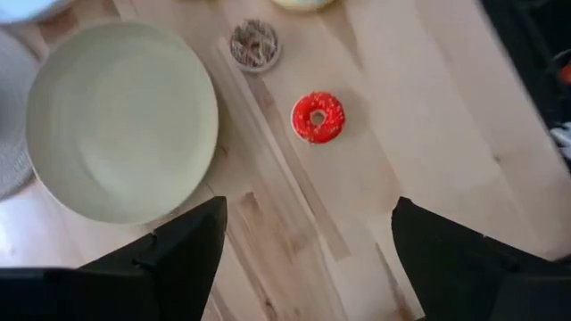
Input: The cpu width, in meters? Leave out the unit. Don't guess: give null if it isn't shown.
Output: null
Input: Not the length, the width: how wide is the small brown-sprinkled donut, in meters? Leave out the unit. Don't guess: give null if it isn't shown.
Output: 0.049
